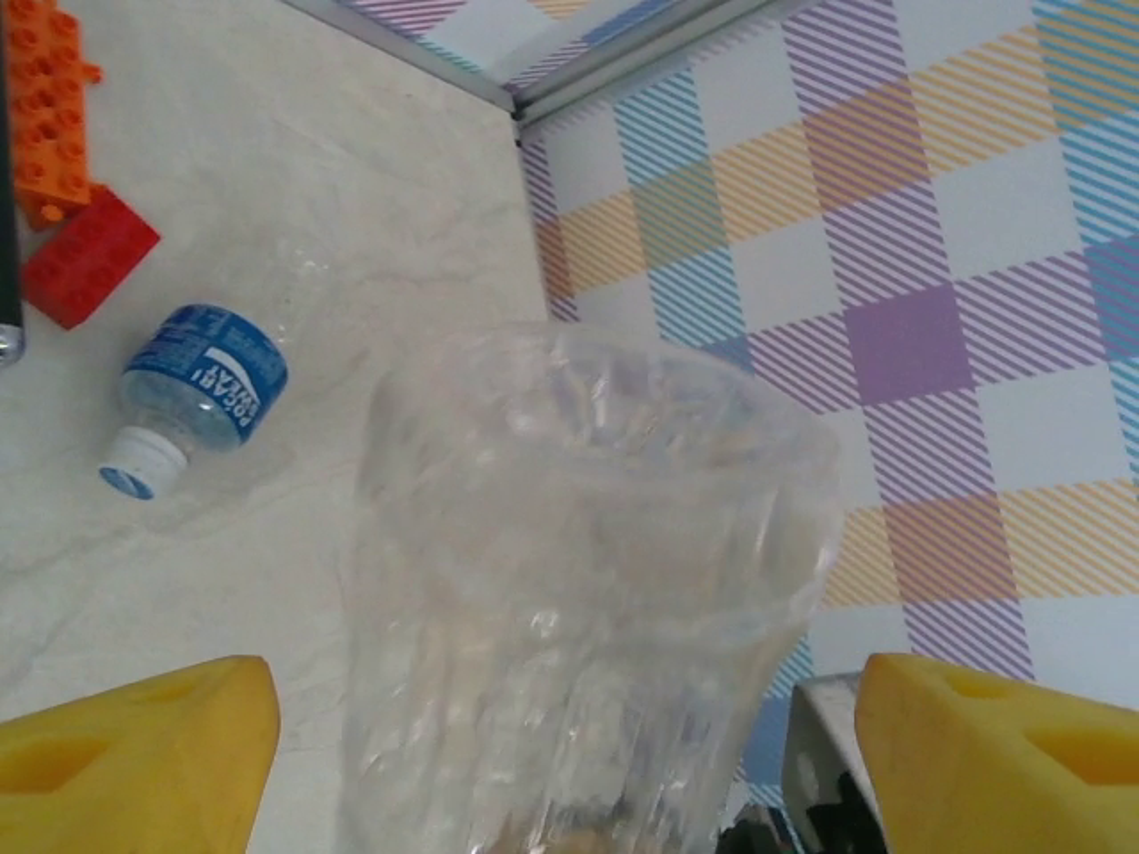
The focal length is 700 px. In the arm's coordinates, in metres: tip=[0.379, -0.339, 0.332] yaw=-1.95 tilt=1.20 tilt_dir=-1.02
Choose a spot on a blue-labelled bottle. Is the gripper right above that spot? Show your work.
Blue-labelled bottle: at (201, 381)
Where the gripper would land: left of the picture
Gap right in the picture ≈ 0.065 m
Gap up in the picture ≈ 0.138 m
Picture right, in the arm's axes = (cos(yaw), sin(yaw)) = (cos(-1.95), sin(-1.95)) = (-0.370, -0.929)
Picture up, in the arm's axes = (-sin(yaw), cos(yaw)) = (0.929, -0.370)
Move = gap right × picture right + gap up × picture up = 0.065 × (-0.370, -0.929) + 0.138 × (0.929, -0.370) = (0.104, -0.111) m
Target = tip + move = (0.379, -0.339) + (0.104, -0.111) = (0.483, -0.450) m
Distance to move = √(0.104² + (-0.111)²) = 0.152 m
Lined up (within 0.02 m)? 0.152 ≥ 0.02, so no
